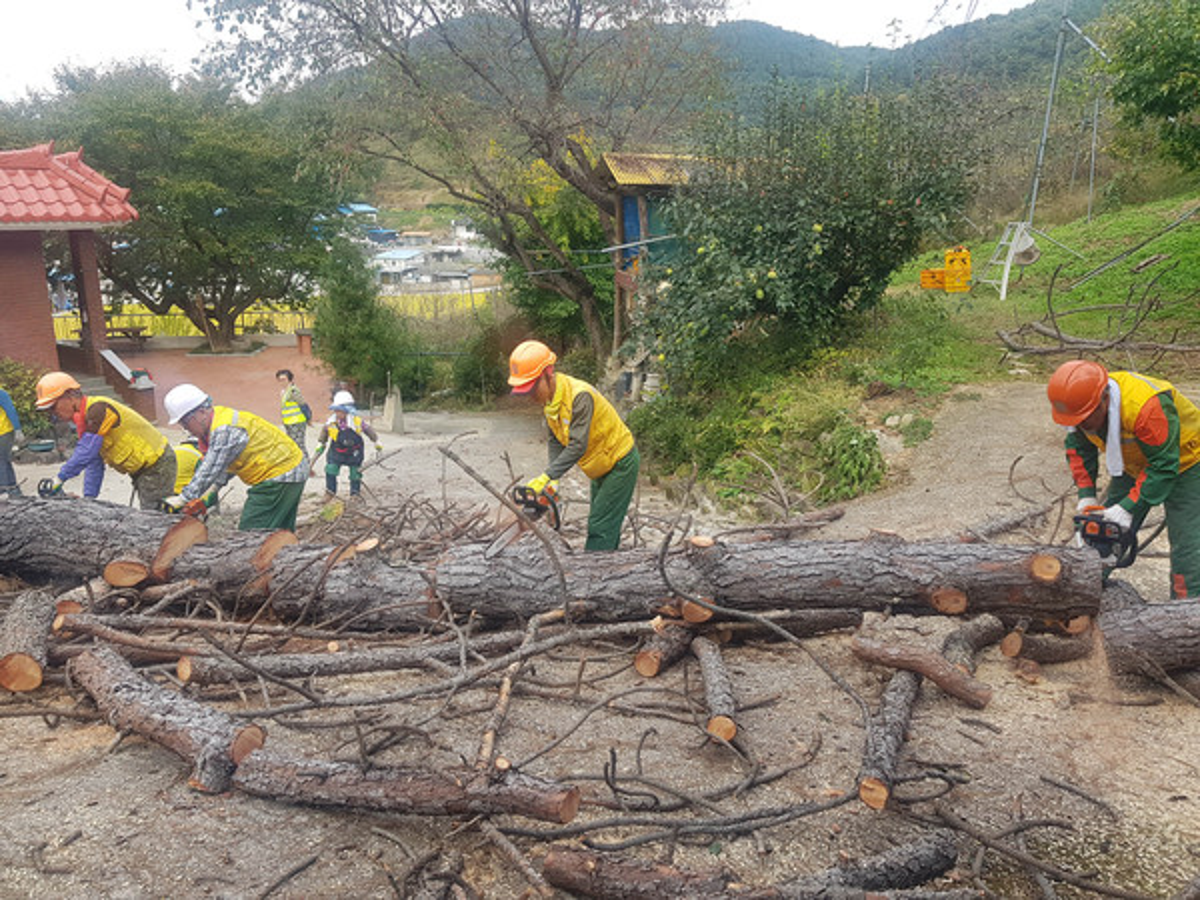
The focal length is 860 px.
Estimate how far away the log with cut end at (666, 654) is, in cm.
399.4
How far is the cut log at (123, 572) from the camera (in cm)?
452.7
